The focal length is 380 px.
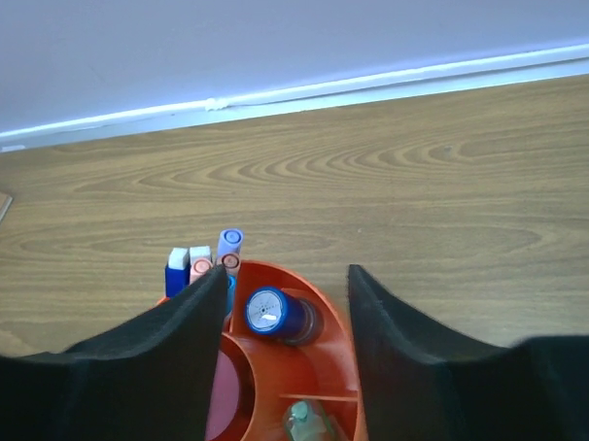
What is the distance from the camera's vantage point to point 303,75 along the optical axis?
1.265 ft

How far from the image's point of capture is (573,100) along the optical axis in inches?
11.42

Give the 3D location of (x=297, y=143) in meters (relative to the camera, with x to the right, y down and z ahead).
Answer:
(0.003, -0.075, 0.370)

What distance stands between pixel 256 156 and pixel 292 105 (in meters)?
0.066

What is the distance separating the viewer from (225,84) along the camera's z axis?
416mm

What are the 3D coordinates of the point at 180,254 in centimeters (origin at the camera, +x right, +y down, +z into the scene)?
(-6.6, 2.0, 22.1)

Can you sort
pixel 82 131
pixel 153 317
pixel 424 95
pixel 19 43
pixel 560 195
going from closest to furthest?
pixel 153 317 < pixel 560 195 < pixel 424 95 < pixel 19 43 < pixel 82 131

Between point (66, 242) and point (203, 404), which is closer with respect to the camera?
point (203, 404)

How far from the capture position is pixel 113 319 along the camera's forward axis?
372mm

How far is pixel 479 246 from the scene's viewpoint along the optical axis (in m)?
0.277

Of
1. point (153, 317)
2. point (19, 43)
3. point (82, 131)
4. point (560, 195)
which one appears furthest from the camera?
point (82, 131)

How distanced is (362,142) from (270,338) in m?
0.199

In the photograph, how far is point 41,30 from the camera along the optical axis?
14.78 inches

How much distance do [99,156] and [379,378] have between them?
47.4 centimetres

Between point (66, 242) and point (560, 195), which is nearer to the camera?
point (560, 195)

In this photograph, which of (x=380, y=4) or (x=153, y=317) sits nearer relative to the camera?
(x=153, y=317)

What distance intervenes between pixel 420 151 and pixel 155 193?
275 millimetres

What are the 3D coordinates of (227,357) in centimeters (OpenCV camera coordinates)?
(-3.1, 6.5, 18.0)

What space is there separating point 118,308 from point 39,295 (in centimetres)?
11.7

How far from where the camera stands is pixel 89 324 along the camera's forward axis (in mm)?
380

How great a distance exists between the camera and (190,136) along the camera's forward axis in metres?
0.426

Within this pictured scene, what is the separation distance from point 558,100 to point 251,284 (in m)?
0.277

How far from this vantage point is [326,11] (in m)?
0.316
